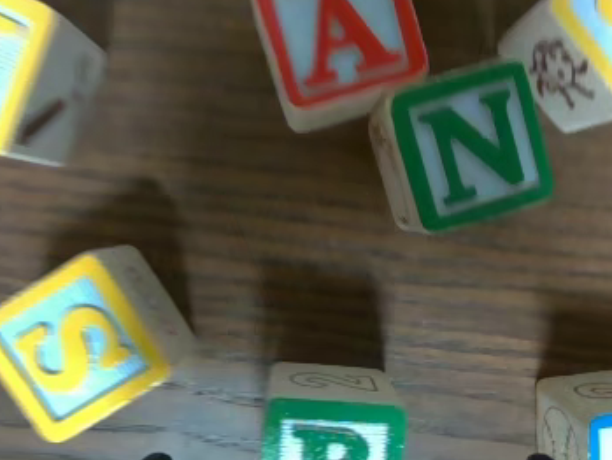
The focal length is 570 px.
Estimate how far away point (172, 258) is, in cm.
14.3
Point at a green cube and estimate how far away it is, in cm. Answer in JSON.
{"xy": [456, 139], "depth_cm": 11.5}
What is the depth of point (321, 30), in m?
0.111
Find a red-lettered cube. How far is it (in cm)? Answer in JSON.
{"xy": [335, 14], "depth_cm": 11.1}
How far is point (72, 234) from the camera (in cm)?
14.1
